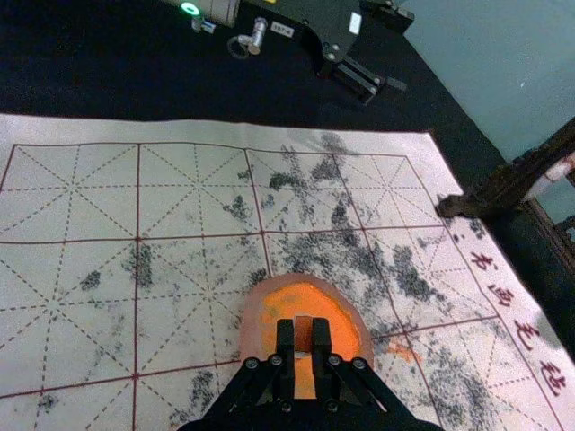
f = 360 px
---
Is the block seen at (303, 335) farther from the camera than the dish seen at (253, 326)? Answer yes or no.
No

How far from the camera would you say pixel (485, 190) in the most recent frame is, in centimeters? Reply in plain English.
The distance from the camera to pixel (485, 190) in the most recent frame is 34.6 cm.

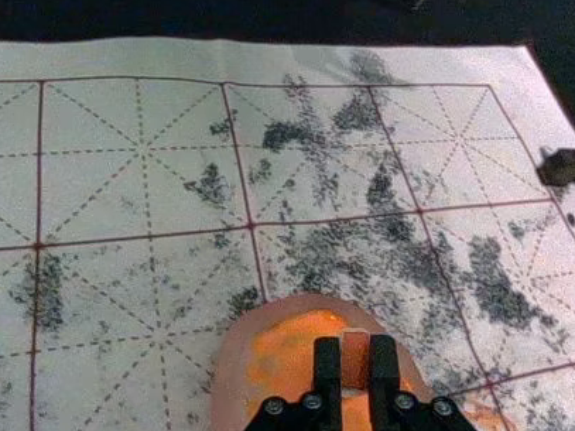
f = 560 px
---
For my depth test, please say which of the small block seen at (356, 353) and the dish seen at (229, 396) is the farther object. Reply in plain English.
As for the small block seen at (356, 353) and the dish seen at (229, 396), the farther away is the dish.

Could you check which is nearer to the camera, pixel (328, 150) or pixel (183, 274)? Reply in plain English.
Between pixel (183, 274) and pixel (328, 150), the nearer to the camera turns out to be pixel (183, 274).

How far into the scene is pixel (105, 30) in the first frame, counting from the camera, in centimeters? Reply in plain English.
The estimated depth of pixel (105, 30) in the first frame from the camera is 41.3 cm.

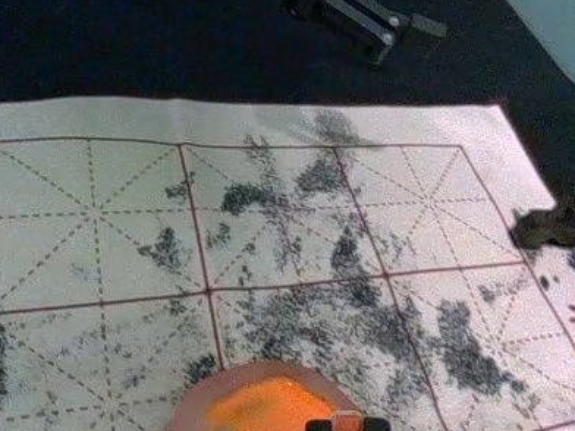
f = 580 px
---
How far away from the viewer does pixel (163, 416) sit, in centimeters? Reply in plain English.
By my estimate, pixel (163, 416) is 24.1 cm from the camera.

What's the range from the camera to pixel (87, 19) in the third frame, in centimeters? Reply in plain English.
Looking through the camera, pixel (87, 19) in the third frame is about 39.3 cm away.

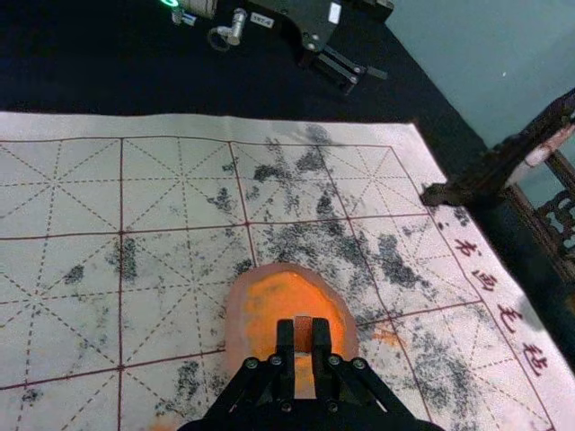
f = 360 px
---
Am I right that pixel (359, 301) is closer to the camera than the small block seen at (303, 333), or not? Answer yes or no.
No

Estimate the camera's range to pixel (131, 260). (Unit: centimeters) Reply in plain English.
From where the picture was taken, pixel (131, 260) is about 25.7 cm away.

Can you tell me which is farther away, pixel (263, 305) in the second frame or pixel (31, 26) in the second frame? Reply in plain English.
Between pixel (263, 305) in the second frame and pixel (31, 26) in the second frame, the more distant from the lens is pixel (31, 26) in the second frame.

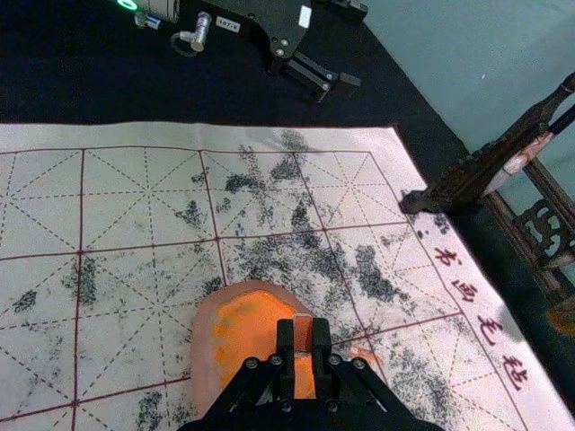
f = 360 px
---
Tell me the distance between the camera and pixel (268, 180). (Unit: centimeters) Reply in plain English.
Pixel (268, 180) lies at roughly 34.2 cm from the camera.

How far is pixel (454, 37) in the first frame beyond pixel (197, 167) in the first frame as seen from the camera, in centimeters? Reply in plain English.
Along the optical axis, pixel (454, 37) in the first frame is offset behind pixel (197, 167) in the first frame by 21.7 cm.

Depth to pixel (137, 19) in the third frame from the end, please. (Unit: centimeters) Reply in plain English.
The depth at pixel (137, 19) in the third frame from the end is 40.4 cm.

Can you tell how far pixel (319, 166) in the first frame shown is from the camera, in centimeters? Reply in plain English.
Pixel (319, 166) in the first frame shown is at a depth of 37.0 cm.

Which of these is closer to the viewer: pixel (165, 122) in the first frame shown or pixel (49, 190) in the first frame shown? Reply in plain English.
Comparing pixel (165, 122) in the first frame shown with pixel (49, 190) in the first frame shown, the nearer to the camera is pixel (49, 190) in the first frame shown.

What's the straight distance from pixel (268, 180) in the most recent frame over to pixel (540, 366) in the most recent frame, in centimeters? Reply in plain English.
The distance separating pixel (268, 180) in the most recent frame and pixel (540, 366) in the most recent frame is roughly 28.5 cm.

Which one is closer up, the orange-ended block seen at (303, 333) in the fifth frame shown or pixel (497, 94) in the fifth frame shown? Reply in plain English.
In the comparison between the orange-ended block seen at (303, 333) in the fifth frame shown and pixel (497, 94) in the fifth frame shown, the closer to the camera is the orange-ended block seen at (303, 333) in the fifth frame shown.

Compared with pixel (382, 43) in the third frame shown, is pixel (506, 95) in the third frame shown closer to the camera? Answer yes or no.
No

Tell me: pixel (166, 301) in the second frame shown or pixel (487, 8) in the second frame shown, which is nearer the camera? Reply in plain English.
Of pixel (166, 301) in the second frame shown and pixel (487, 8) in the second frame shown, nearest the camera position is pixel (166, 301) in the second frame shown.

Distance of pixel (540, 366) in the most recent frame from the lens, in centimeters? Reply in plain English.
Pixel (540, 366) in the most recent frame appears at a camera distance of 29.5 cm.

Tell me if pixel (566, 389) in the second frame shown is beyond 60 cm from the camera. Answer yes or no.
No

